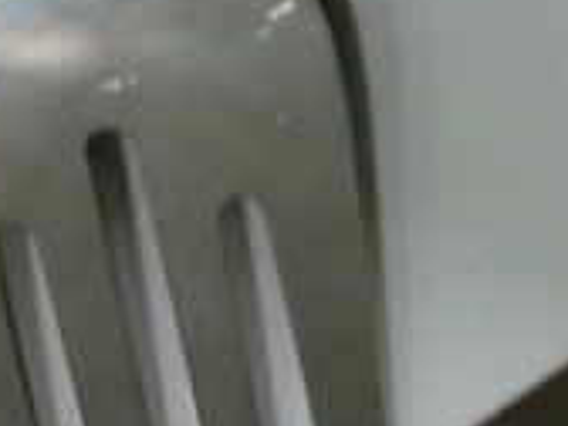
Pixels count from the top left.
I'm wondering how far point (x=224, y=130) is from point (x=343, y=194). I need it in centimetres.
1.6 cm
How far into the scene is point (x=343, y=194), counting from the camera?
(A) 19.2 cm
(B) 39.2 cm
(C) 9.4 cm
(C)
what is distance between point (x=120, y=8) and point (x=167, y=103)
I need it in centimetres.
0.8 cm
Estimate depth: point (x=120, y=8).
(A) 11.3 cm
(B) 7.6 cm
(B)
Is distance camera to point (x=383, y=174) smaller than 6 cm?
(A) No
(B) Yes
(A)
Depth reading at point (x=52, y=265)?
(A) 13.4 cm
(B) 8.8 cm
(B)
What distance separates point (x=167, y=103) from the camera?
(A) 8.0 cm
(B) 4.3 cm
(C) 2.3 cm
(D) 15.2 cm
(A)
